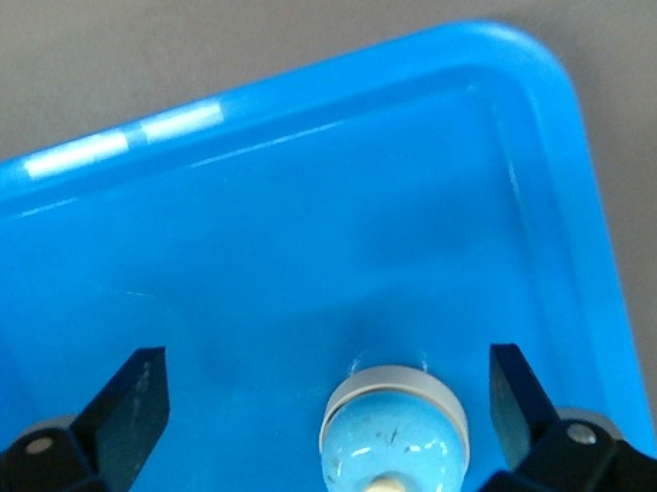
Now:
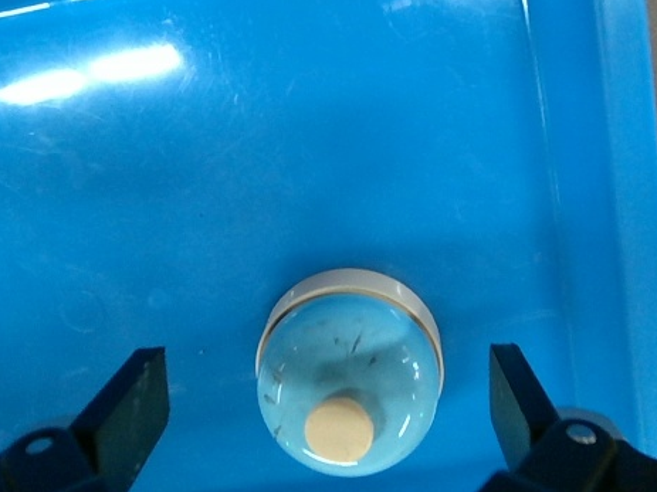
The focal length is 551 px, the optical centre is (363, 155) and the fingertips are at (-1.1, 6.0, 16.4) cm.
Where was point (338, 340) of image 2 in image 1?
[379, 434]
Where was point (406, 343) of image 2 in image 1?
[433, 431]
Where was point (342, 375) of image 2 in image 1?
[384, 461]
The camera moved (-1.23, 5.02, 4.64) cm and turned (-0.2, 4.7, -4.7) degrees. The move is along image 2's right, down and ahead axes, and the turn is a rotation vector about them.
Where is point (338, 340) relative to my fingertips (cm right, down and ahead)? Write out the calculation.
In image 1: (379, 434)
Lens distortion: small
With the camera's turn undone = (379, 434) rotated by (0.2, -4.7, 4.7) degrees = (311, 431)
Shift in y = 431 - 340 = 91 px
Pixels from centre = 431 - 155 = 276 px
Depth = (focal length · move down - pixels from centre · move ahead) / shift = (551 · 5.02 - 276 · 4.64) / 91 = (2766.02 - 1280.64) / 91 = 1485.38 / 91 = 16.3 cm
Right of the camera = (x - centre x) · depth / focal length = (338 - 363) · 16.3 / 551 = -0.7 cm
Down from the camera = (y - centre y) · depth / focal length = (340 - 155) · 16.3 / 551 = 5.5 cm
From the fingertips = (right, down, depth) - fingertips = (-0.7, 5.5, 16.3) - (-1.1, 6.0, 16.4) = (0.4, -0.5, -0.1) cm
Between the fingers? yes
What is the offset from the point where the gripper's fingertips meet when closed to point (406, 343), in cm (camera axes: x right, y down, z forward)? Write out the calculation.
In image 1: (433, 431)
Lens distortion: small
With the camera's turn undone = (433, 431) rotated by (0.2, -4.7, 4.7) degrees = (365, 430)
Shift in y = 430 - 343 = 87 px
Pixels from centre = 430 - 155 = 275 px
Depth = (focal length · move down - pixels from centre · move ahead) / shift = (551 · 5.02 - 275 · 4.64) / 87 = (2766.02 - 1276) / 87 = 1490.02 / 87 = 17.1 cm
Right of the camera = (x - centre x) · depth / focal length = (406 - 363) · 17.1 / 551 = 1.3 cm
Down from the camera = (y - centre y) · depth / focal length = (343 - 155) · 17.1 / 551 = 5.8 cm
From the fingertips = (right, down, depth) - fingertips = (1.3, 5.8, 17.1) - (-1.1, 6.0, 16.4) = (2.4, -0.2, 0.7) cm
Between the fingers? maybe
